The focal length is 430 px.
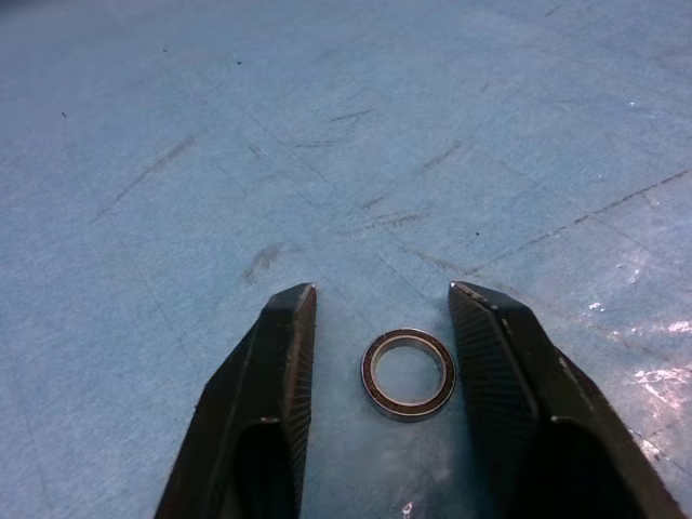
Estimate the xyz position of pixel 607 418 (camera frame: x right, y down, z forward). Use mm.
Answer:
(42, 25, 67)

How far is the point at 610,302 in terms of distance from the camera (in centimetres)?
10.5

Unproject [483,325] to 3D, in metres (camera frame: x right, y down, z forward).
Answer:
(0.030, 0.014, 0.092)

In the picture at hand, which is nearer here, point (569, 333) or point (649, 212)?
point (569, 333)

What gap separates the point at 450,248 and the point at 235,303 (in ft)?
0.20

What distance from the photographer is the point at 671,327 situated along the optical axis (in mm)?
100

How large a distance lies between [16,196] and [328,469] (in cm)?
14.5

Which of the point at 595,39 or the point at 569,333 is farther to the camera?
the point at 595,39

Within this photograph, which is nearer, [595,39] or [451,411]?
[451,411]

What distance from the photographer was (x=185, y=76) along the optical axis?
0.19 metres

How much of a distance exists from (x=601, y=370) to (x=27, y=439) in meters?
0.13

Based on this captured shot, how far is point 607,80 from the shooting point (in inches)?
6.45

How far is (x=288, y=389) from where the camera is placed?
0.219 feet

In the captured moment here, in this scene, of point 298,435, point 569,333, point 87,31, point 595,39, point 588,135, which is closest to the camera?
point 298,435

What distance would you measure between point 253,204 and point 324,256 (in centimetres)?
3.3

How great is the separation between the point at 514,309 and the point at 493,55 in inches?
5.41

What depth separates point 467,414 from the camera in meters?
0.09

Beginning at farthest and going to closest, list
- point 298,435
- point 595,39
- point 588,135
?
point 595,39 > point 588,135 > point 298,435

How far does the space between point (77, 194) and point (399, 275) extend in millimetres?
116

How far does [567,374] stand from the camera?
7.4cm

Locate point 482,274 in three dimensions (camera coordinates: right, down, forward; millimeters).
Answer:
(37, 3, 113)

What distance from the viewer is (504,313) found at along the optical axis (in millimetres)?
89

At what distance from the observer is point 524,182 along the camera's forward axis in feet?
0.44
